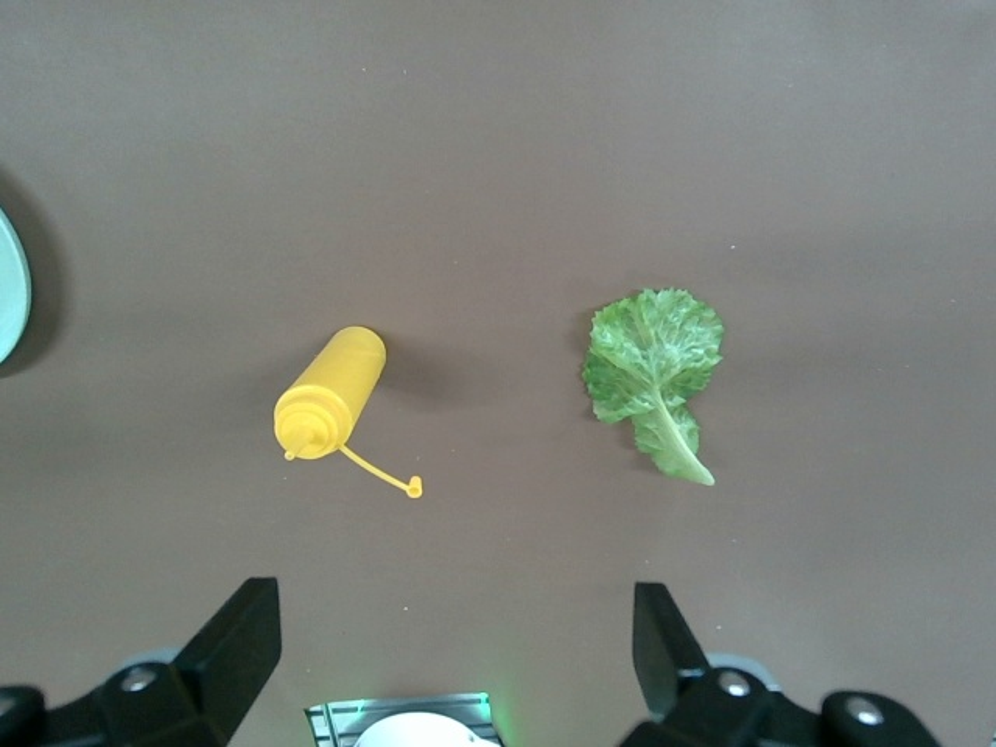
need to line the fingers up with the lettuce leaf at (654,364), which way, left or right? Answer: Right, no doubt.
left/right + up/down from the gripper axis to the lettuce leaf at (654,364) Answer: Go 13.6 centimeters to the right and 3.1 centimeters up.
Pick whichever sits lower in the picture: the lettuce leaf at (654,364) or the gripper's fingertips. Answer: In the picture, the gripper's fingertips appear lower than the lettuce leaf at (654,364).
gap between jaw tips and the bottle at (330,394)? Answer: 22.7 centimeters in a straight line.
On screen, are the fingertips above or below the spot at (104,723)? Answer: In the frame, the fingertips are above the spot at (104,723).
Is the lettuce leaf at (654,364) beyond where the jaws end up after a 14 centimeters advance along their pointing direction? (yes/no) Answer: Yes
